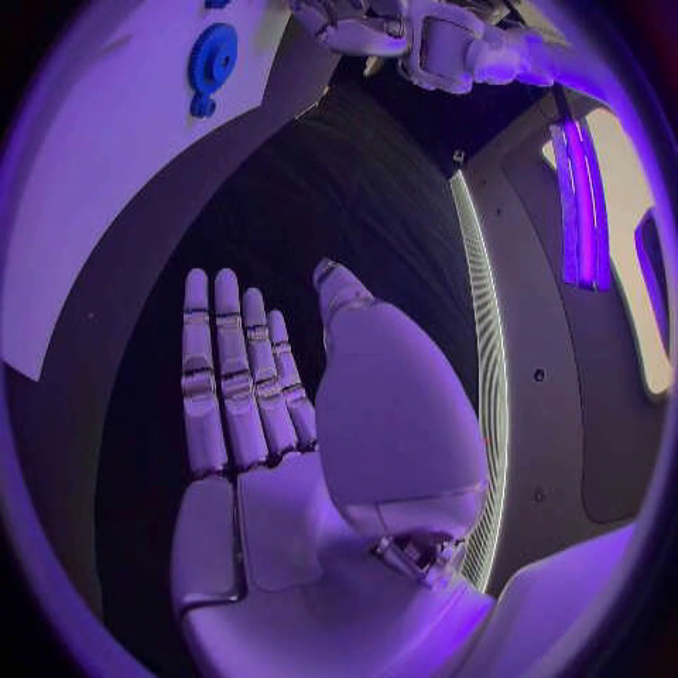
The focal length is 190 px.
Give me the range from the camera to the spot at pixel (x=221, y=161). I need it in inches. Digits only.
8.7
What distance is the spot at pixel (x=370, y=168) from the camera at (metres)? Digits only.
1.091
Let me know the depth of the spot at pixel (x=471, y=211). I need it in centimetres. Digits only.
157.7
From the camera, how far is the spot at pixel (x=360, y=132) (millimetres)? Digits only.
1168
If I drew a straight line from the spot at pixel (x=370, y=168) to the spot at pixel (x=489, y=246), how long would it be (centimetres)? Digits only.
126.4
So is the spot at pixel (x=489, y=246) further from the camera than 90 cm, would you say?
Yep
